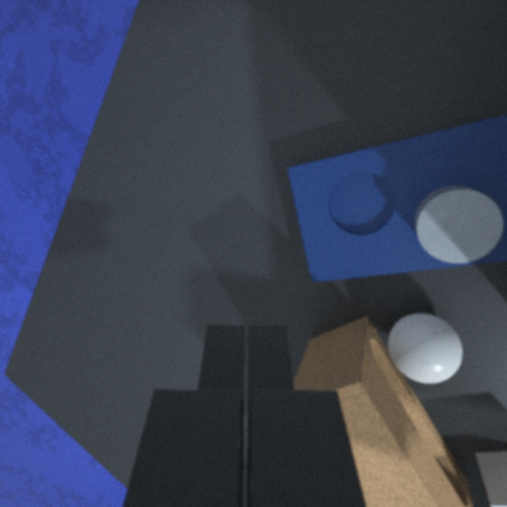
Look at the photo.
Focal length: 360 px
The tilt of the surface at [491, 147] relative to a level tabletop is 0°.
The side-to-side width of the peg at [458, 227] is 3.8 cm.
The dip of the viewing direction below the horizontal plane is 64°.
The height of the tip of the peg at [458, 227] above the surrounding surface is 1.9 cm.
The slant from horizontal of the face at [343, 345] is 90°.
